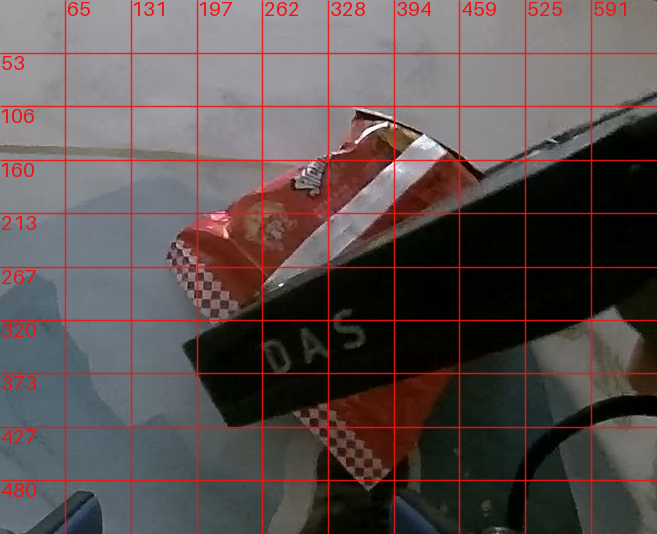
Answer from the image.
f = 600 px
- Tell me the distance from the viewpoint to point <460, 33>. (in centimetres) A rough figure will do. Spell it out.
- twenty-seven centimetres
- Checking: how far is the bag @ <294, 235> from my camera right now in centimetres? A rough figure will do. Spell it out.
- eighteen centimetres
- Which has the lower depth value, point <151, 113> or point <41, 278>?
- point <41, 278>
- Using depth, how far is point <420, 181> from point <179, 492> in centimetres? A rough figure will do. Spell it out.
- thirteen centimetres
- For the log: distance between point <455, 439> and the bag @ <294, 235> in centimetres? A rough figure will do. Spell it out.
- nine centimetres
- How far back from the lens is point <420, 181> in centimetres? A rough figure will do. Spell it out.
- nineteen centimetres
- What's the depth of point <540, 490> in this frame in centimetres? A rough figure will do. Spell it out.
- twenty centimetres
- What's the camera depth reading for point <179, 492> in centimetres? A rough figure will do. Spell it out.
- seventeen centimetres
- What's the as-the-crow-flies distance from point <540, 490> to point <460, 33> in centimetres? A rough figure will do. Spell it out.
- twenty-one centimetres
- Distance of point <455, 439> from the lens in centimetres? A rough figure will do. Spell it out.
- twenty centimetres
